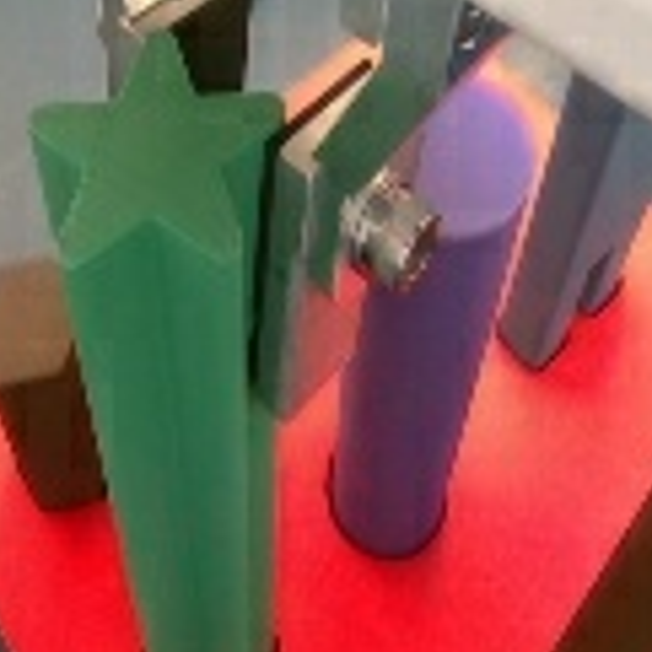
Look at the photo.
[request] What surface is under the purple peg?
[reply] The purple peg stands on a bright red surface.
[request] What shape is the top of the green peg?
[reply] The top of the green peg is a five-pointed star.
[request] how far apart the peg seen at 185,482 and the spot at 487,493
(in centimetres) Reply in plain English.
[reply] About 13.5 centimetres apart.
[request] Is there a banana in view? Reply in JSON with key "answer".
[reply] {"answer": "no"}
